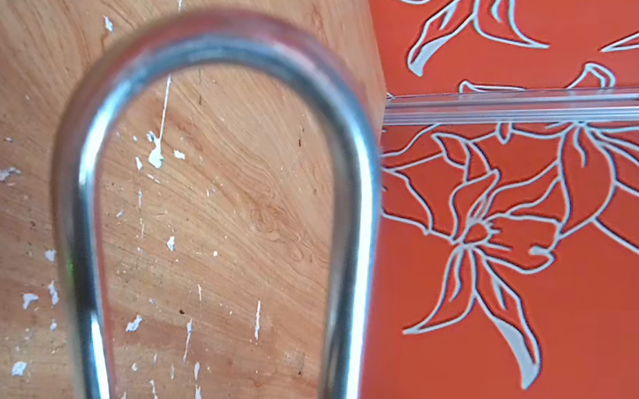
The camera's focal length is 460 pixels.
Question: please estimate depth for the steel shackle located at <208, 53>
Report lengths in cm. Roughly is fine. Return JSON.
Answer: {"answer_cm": 6}

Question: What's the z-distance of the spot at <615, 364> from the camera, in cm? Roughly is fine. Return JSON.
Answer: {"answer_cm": 70}

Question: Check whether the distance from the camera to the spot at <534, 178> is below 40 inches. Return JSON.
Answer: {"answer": true}

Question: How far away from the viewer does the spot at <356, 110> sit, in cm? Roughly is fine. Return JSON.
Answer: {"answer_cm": 7}

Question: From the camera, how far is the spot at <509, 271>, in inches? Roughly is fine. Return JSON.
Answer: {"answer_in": 30}

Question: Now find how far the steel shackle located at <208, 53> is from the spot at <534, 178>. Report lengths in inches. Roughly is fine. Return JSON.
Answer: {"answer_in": 33}

